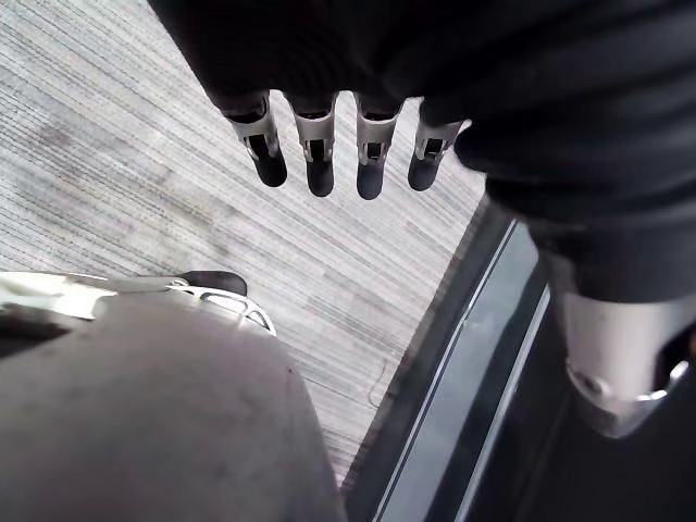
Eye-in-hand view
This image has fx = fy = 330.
Input: Judging from the image, how far is pixel [414, 241] from pixel [256, 471], in meters?
Output: 0.64 metres
Input: Need depth of pixel [256, 471] from the camera. I need it in meters.
Output: 0.11 metres
Input: Check which of pixel [486, 225] and pixel [212, 198] is farther from the camera.
Output: pixel [486, 225]
Input: Which is farther from the spot the photo was taken from, pixel [622, 188] or pixel [414, 241]?
Output: pixel [414, 241]
